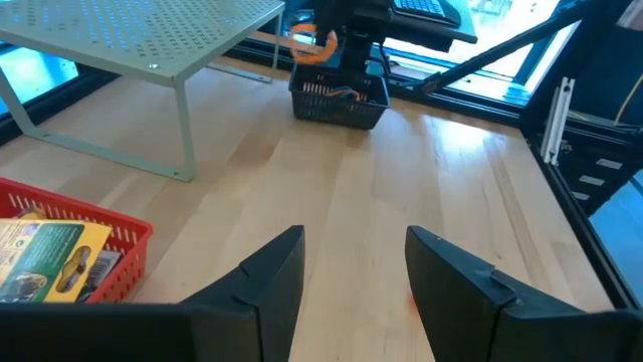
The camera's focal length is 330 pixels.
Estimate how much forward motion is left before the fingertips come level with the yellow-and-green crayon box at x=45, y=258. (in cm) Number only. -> 9.3
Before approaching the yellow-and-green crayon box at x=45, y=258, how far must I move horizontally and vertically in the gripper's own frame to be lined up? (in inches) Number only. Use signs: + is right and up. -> (-7.9, -2.7)
